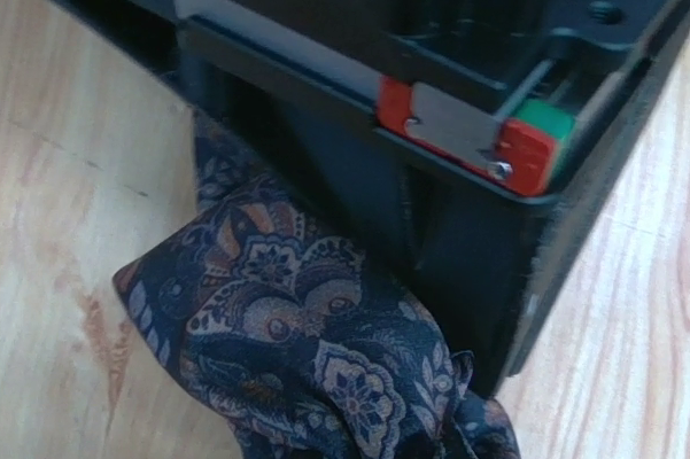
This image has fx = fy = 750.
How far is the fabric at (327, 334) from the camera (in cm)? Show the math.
Physical span: about 3.9 cm
Opposite edges: (232, 427), (391, 274)
Span in pixels = sqrt((391 - 232)^2 + (427 - 274)^2) = 221 px
Distance = focal length * physical span / span in pixels = 750 * 3.9 / 221 = 13.2 cm
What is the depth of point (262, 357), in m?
0.128
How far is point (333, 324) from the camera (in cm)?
12.9
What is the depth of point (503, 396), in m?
0.169
